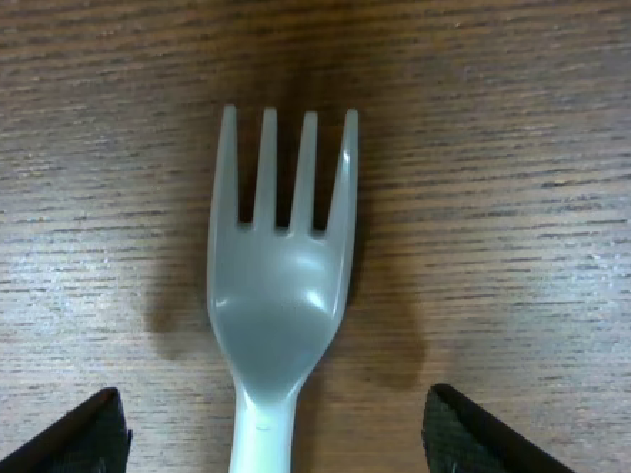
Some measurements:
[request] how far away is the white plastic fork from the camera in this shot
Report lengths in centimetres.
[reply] 7.9
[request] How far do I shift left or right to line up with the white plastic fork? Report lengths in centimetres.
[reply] 0.1 to the right
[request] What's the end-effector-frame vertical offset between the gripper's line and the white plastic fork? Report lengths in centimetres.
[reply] 3.4 up
